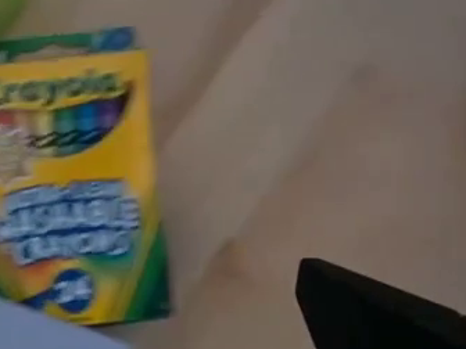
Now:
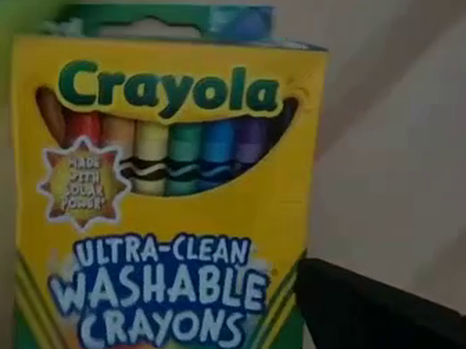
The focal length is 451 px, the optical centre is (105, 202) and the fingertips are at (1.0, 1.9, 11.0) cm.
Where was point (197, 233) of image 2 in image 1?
[84, 178]
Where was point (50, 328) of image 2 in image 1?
out of view
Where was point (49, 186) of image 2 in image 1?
out of view
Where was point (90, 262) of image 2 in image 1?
[15, 207]
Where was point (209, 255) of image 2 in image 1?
[95, 193]
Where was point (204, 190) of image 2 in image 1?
[83, 149]
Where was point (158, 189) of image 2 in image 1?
[52, 152]
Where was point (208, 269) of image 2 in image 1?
[96, 202]
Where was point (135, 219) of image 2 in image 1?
[40, 174]
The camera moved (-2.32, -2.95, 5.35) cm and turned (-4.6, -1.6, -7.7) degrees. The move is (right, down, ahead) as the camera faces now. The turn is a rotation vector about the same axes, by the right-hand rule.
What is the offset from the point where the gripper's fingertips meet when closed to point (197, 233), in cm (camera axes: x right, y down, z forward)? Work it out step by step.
In image 1: (84, 178)
Lens distortion: small
Corrected for the turn = (84, 178) rotated by (4.6, 1.6, 7.7) degrees = (102, 140)
Parallax in x = 102 - 197 = -95 px
Pixels from centre = 102 - 105 = -3 px
Depth = (focal length * move right - pixels from centre * move ahead) / parallax = (451 * (-2.32) - (-3) * 5.35) / (-95) = (-1046.32 - (-16.05)) / (-95) = -1030.27 / (-95) = 10.8 cm
Right of the camera = (x - centre x) * depth / focal length = (197 - 105) * 10.8 / 451 = 2.2 cm
Down from the camera = (y - centre y) * depth / focal length = (233 - 202) * 10.8 / 451 = 0.7 cm
Offset = (right, down, depth) - fingertips = (2.2, 0.7, 10.8) - (1.0, 1.9, 11.0) = (1.2, -1.2, -0.2) cm
Between the fingers? maybe
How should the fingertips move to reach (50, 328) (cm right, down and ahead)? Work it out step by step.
In image 1: out of view, so can't triangulate
Depth ~ 11.0 cm
Right of the camera = (x - centre x) * depth / focal length = (50 - 105) * 11.0 / 451 = -1.3 cm
Down from the camera = (y - centre y) * depth / focal length = (328 - 202) * 11.0 / 451 = 3.1 cm
Offset = (right, down, depth) - fingertips = (-1.3, 3.1, 11.0) - (1.0, 1.9, 11.0) = (-2.3, 1.2, 0.0) cm
Between the fingers? maybe
